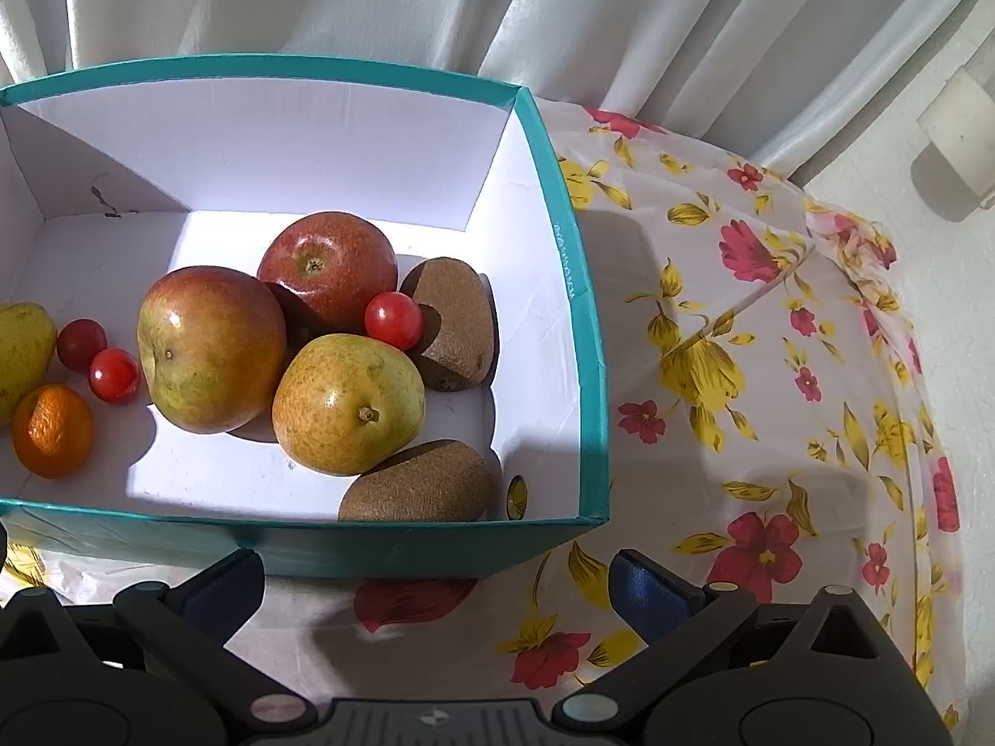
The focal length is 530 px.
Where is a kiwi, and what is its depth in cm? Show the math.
Pixel: (433, 482)
Endpoints: (355, 480), (492, 480)
Span in pixels = 492 - 355 = 137 px
Real span ≈ 5.6 cm
Depth = focal length · real span / span in pixels = 530 · 5.6 / 137 = 21.7 cm
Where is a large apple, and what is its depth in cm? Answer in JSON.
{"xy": [212, 328], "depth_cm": 17.9}
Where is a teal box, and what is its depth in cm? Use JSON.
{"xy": [81, 184], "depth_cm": 24.0}
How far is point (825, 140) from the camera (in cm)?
38.5
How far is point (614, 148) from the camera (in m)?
0.383
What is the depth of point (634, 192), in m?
0.363
